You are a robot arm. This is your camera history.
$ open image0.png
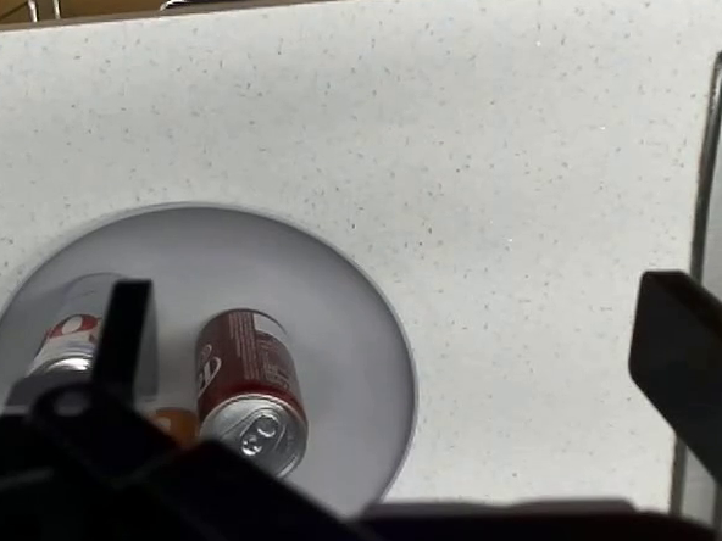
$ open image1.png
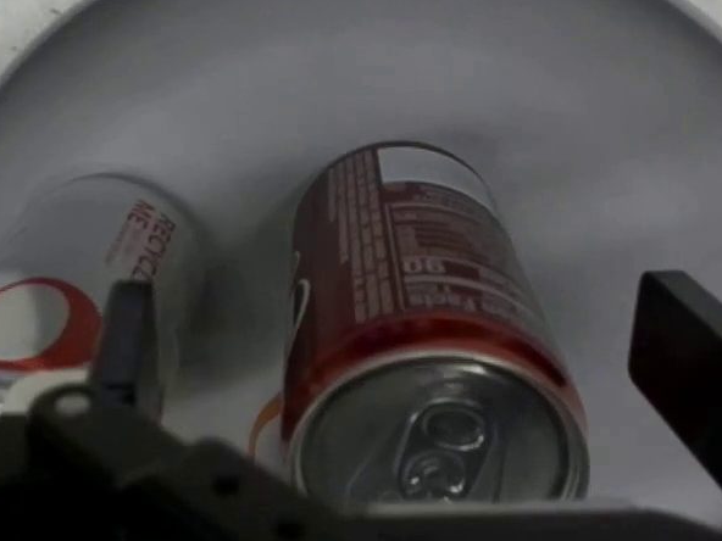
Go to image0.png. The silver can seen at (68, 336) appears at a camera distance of 425 millimeters.
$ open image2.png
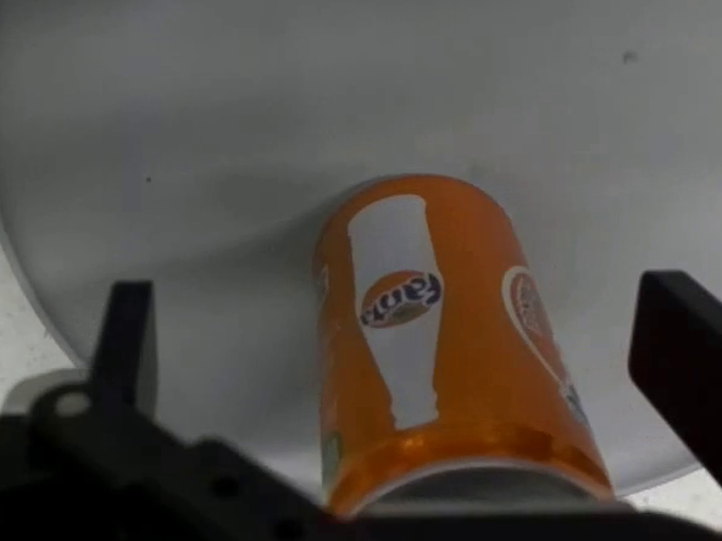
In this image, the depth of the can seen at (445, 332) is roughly 193 millimeters.
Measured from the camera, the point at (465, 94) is 239 millimeters away.
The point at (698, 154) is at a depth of 254 millimeters.
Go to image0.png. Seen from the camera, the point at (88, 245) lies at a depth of 494 millimeters.
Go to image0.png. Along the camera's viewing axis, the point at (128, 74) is 468 millimeters out.
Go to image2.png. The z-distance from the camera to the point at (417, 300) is 202 millimeters.
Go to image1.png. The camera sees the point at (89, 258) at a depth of 206 millimeters.
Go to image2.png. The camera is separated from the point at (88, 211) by 245 millimeters.
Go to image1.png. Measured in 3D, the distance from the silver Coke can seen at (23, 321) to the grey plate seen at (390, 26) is 119 millimeters.
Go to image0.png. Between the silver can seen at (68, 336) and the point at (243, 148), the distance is 145 millimeters.
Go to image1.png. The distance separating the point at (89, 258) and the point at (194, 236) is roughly 57 millimeters.
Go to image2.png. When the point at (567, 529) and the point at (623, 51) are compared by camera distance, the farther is the point at (623, 51).
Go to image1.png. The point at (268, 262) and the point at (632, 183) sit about 103 millimeters from each other.
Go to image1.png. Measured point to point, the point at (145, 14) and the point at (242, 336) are 106 millimeters apart.
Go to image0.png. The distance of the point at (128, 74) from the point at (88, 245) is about 101 millimeters.
